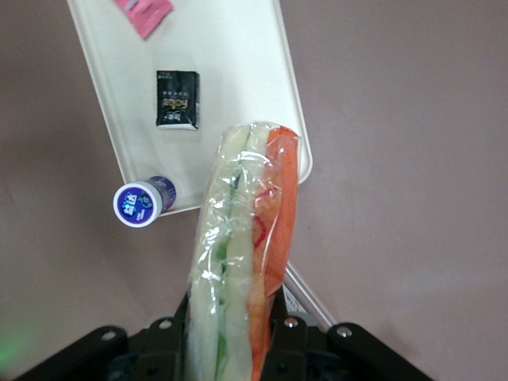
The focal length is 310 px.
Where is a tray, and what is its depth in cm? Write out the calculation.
Position in the image: (232, 41)
Edges: (101, 110), (292, 70)
Span in the image = √((292 - 101)² + (110 - 70)²) = 195 px
Real span ≈ 26.9 cm
Depth = focal length · real span / span in the image = 310 · 26.9 / 195 = 42.8 cm
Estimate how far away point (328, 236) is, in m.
0.444
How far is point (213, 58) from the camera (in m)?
0.407
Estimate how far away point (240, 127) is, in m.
0.148
